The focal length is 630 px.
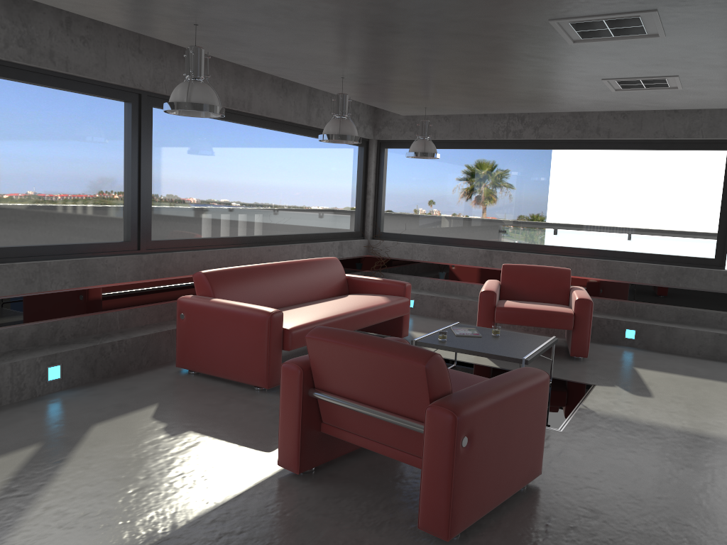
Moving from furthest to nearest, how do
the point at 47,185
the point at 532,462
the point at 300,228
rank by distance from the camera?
1. the point at 300,228
2. the point at 47,185
3. the point at 532,462

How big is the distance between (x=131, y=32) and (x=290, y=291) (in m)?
2.77

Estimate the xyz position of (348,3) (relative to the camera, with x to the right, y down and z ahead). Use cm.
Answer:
(-8, -147, 344)

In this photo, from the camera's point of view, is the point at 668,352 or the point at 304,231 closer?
the point at 668,352

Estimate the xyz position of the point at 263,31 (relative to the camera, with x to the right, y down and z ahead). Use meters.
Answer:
(-0.66, -1.58, 4.12)

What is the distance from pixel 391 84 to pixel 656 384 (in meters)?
3.71

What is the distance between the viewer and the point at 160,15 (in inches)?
153

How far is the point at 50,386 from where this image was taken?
479 cm

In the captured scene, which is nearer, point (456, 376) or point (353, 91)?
point (456, 376)

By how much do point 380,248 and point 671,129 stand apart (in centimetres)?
416

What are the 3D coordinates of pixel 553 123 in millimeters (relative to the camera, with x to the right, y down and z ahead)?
(2429, -1903, 8054)

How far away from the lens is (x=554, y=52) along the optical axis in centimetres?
429

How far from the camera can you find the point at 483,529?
3.11 m

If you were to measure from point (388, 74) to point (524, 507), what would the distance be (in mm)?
3590

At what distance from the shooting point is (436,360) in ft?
9.77

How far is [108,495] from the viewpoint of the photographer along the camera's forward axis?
10.7 feet

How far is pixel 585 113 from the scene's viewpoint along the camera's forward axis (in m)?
7.85

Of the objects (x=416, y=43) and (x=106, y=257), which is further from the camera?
(x=106, y=257)

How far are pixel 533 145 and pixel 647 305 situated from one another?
2.50 metres

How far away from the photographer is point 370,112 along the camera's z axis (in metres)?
9.18

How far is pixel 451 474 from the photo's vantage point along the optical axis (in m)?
2.86

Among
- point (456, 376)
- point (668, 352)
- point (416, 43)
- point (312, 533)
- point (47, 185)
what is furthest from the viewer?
point (668, 352)

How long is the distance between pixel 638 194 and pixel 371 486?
5863mm
